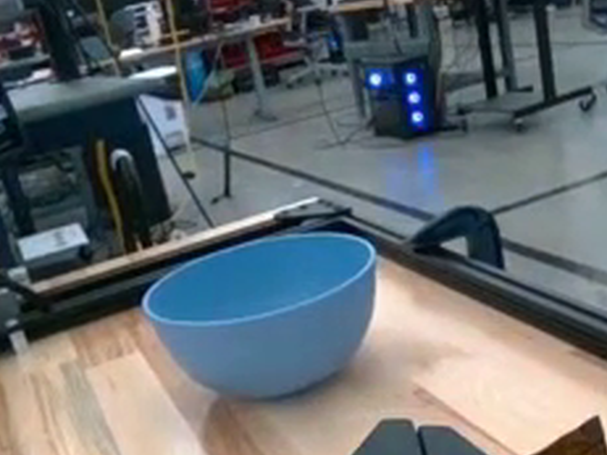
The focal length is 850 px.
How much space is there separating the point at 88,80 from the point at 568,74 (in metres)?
4.860

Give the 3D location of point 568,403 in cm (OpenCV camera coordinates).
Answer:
(14.6, 9.6, 45.6)

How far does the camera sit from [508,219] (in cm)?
367.5

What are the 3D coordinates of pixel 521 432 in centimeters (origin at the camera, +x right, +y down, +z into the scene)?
(11.6, 10.8, 44.0)

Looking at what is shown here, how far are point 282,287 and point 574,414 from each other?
239mm

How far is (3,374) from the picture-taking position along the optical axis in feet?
2.227

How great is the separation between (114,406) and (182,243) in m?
0.326

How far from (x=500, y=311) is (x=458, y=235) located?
0.132 m

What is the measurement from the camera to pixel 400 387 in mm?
514

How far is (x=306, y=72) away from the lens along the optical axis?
621.2cm

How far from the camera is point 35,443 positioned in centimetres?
54.8

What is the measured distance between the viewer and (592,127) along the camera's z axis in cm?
488.0

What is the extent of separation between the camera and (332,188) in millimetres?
4676

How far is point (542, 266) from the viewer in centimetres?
308.0

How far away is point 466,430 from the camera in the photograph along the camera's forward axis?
1.490 ft

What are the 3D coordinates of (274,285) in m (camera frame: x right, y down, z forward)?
(-0.020, 0.043, 0.617)
